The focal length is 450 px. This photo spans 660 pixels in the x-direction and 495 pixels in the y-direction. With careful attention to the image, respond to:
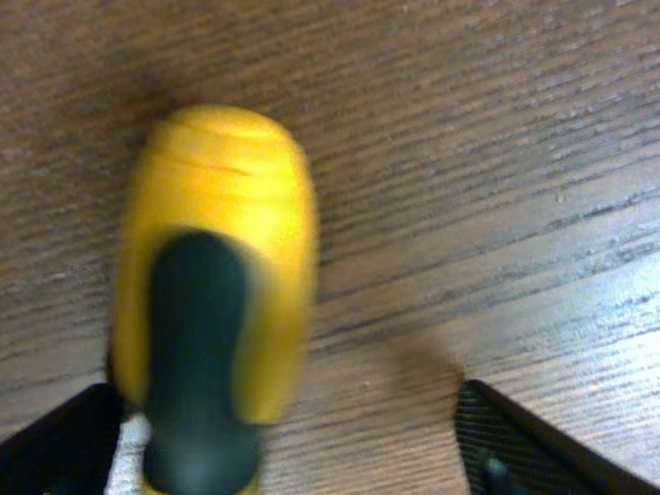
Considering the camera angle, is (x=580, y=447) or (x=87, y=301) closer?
(x=580, y=447)

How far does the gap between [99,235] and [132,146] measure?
0.063 feet

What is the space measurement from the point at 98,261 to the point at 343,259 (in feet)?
0.162

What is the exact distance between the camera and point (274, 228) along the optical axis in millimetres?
77

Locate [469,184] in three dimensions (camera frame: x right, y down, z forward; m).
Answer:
(0.027, -0.012, 0.089)

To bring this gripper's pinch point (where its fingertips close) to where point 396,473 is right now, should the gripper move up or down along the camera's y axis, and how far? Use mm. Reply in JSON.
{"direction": "down", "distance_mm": 18}

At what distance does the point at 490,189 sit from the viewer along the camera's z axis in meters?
0.089

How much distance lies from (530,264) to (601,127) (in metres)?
0.029

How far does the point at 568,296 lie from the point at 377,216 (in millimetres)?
43

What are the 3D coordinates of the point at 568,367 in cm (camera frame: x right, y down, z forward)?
(5.1, 2.6, 9.9)

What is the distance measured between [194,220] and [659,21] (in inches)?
3.49

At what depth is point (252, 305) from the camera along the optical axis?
78 millimetres

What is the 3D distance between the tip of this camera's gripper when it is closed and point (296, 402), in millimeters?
3

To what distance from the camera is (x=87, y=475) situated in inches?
3.08

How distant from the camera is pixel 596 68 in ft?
0.279

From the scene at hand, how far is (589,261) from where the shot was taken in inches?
3.69

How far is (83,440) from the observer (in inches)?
3.00

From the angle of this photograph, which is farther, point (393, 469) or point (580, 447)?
point (393, 469)

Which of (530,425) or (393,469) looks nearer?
(530,425)

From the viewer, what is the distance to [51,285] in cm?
8.7

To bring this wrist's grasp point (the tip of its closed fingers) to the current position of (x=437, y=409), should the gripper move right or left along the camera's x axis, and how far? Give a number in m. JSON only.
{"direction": "right", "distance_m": 0.033}

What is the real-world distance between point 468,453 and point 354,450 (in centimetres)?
2.4

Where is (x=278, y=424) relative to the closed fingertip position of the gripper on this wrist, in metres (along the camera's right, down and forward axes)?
(-0.002, 0.005, 0.003)

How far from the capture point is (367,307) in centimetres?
9.3

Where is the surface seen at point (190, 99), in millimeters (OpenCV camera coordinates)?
(-26, -27, 81)
